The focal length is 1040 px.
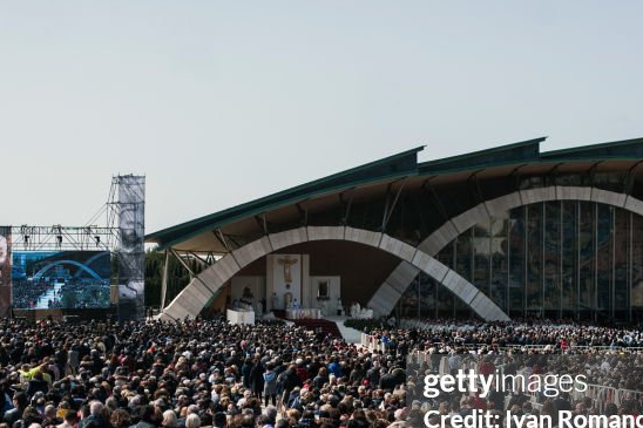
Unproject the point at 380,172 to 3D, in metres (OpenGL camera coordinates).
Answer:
(2.64, 1.82, -46.60)

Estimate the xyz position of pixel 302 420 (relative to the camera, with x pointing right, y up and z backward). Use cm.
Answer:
(-20, -217, -1079)

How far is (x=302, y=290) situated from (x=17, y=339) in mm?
27013

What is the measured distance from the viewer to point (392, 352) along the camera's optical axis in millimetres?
27064

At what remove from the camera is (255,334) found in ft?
97.4

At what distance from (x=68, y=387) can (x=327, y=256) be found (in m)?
39.0

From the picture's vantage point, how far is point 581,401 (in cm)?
1892

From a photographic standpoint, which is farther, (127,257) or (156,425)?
(127,257)

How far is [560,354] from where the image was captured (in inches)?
1005

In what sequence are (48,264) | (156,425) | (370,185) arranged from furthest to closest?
(370,185) → (48,264) → (156,425)

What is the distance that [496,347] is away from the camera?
102ft

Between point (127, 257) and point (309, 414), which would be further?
point (127, 257)

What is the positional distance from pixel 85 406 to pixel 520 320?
139 feet

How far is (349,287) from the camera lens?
54446mm

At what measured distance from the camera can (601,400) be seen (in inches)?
757

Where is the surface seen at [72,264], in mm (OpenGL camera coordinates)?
(-9256, -1873, -38117)

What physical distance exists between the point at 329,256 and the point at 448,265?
20.1ft

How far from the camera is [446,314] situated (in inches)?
2060

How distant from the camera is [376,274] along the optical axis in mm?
54619

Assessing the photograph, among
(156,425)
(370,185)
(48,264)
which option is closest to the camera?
(156,425)

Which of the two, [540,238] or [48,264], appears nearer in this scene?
[48,264]

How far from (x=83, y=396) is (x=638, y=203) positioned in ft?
142

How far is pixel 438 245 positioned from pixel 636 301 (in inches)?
474
